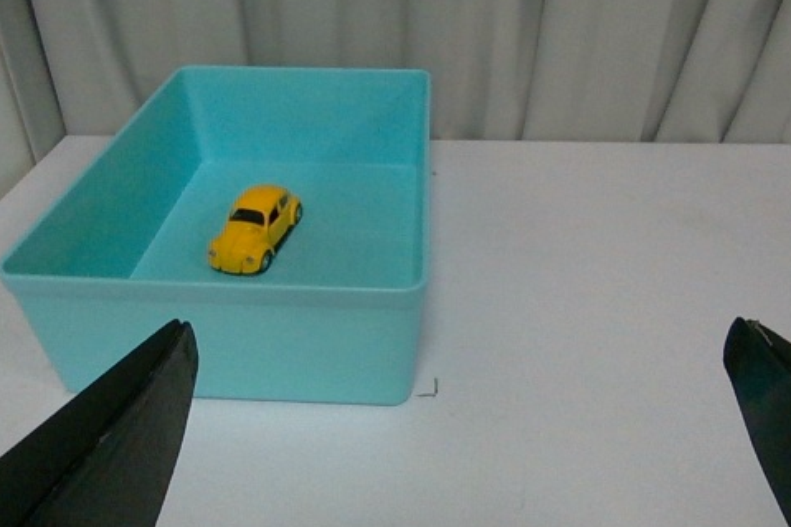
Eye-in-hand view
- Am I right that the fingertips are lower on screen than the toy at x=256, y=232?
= yes
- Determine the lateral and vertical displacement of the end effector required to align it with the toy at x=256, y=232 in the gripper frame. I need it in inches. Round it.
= left 4, then down 8
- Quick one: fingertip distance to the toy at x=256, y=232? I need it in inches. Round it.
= 16
